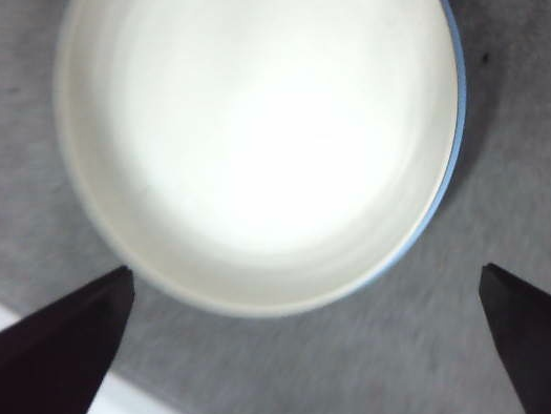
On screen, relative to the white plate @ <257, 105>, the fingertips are lower.
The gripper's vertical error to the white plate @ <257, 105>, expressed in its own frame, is 12 millimetres up.
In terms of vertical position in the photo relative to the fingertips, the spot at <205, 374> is further down.
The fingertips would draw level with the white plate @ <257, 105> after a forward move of 141 millimetres.
